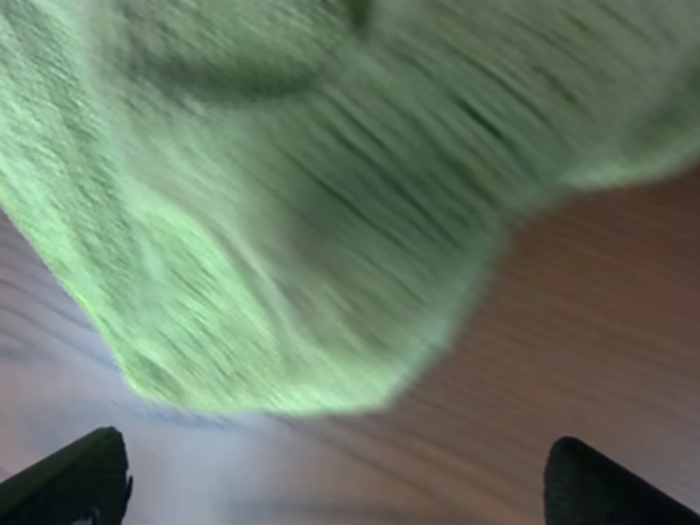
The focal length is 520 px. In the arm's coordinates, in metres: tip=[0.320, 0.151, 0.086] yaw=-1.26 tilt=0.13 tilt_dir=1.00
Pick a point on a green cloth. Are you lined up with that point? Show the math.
Green cloth: at (268, 166)
Where the gripper would land: (356, 292)
Error right in the picture ≈ -0.031 m
Error up in the picture ≈ 0.045 m
Picture right, in the arm's axes = (cos(yaw), sin(yaw)) = (cos(-1.26), sin(-1.26)) = (0.306, -0.952)
Picture up, in the arm's axes = (-sin(yaw), cos(yaw)) = (0.952, 0.306)
Move = error right × picture right + error up × picture up = -0.031 × (0.306, -0.952) + 0.045 × (0.952, 0.306) = (0.033, 0.043) m
Target = tip + move = (0.320, 0.151) + (0.033, 0.043) = (0.353, 0.194) m
Distance to move = √(0.033² + 0.043²) = 0.054 m
Lined up (within 0.02 m)? 0.054 ≥ 0.02, so no
